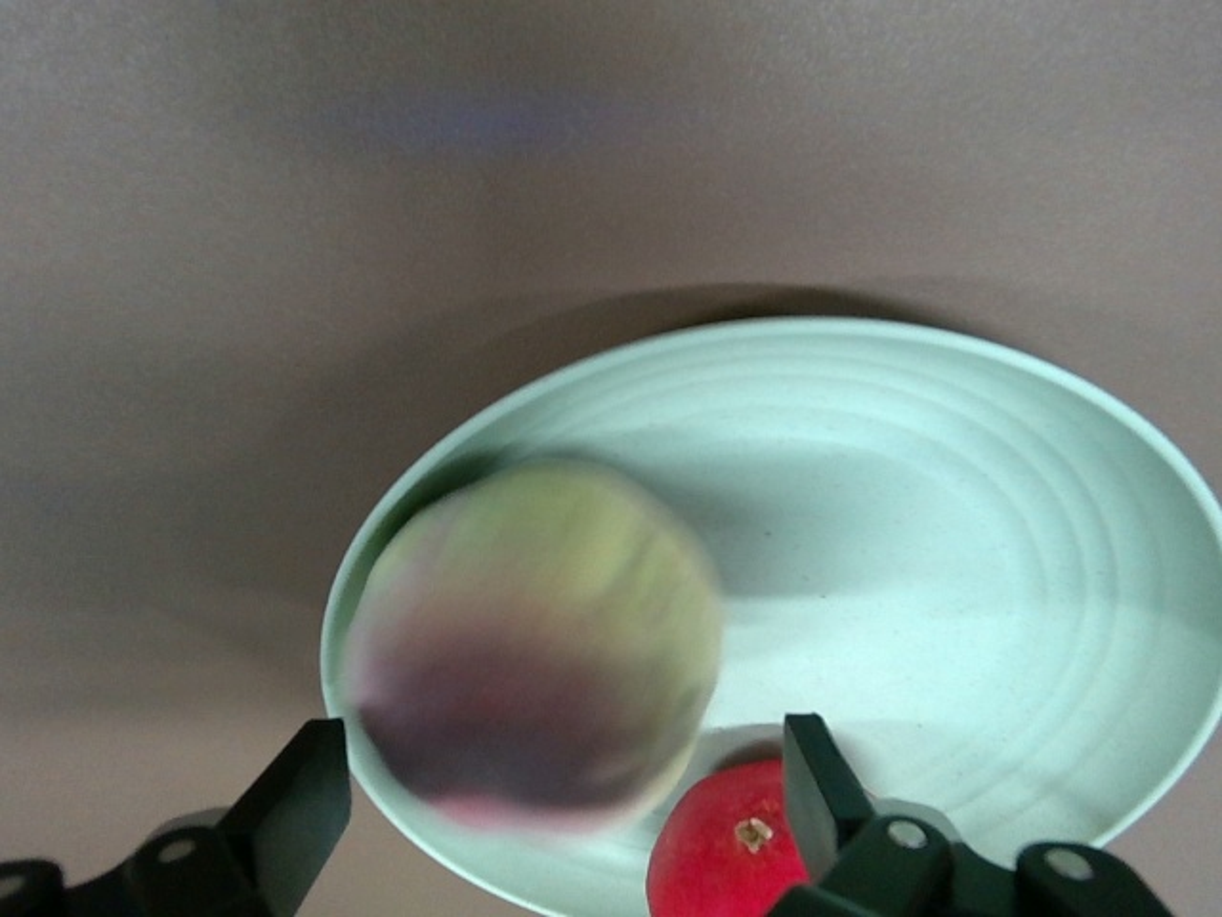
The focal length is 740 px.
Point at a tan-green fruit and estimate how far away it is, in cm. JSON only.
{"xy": [537, 640], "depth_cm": 13.3}
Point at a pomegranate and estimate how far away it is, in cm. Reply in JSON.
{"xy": [736, 860], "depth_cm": 19.1}
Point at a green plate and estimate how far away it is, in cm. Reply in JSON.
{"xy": [953, 575], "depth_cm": 18.6}
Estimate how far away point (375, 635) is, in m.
0.14
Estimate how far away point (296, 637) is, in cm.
21.6
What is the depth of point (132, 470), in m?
0.19
